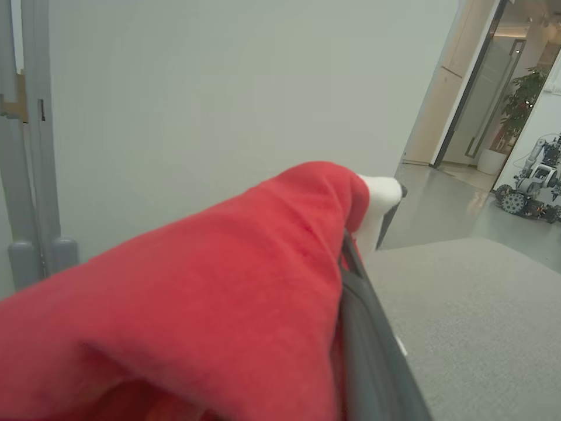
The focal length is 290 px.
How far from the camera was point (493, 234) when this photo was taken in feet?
6.259

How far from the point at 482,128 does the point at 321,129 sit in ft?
13.773

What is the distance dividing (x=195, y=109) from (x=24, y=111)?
276 mm

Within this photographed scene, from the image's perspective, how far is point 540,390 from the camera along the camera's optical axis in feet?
0.986

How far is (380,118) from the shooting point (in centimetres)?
88.3

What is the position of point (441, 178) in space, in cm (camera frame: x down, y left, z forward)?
(-38.5, -190.3, 321.1)

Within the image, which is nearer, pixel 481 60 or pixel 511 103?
pixel 481 60

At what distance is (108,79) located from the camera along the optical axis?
0.529 m

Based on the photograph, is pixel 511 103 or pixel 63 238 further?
pixel 511 103

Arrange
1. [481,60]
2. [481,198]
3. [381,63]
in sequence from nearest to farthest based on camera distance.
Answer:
[381,63] → [481,198] → [481,60]

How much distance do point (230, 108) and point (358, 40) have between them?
0.388 metres

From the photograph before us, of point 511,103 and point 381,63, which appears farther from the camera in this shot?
point 511,103

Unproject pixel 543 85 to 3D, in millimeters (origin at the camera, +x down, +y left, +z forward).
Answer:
(-1308, -2737, 2630)

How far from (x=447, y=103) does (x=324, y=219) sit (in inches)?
155.26

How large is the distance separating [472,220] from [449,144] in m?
1.927

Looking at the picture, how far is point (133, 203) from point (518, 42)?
479.4cm

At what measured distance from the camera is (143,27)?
51.6 centimetres

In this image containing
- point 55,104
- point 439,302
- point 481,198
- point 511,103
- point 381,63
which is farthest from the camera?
point 511,103

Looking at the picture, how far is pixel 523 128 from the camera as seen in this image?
278.3 cm

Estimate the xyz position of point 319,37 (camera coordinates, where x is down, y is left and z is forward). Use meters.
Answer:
(-0.413, -0.094, 0.672)

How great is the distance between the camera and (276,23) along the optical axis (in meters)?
0.612

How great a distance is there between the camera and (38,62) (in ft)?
1.561

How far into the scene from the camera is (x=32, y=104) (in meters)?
0.497
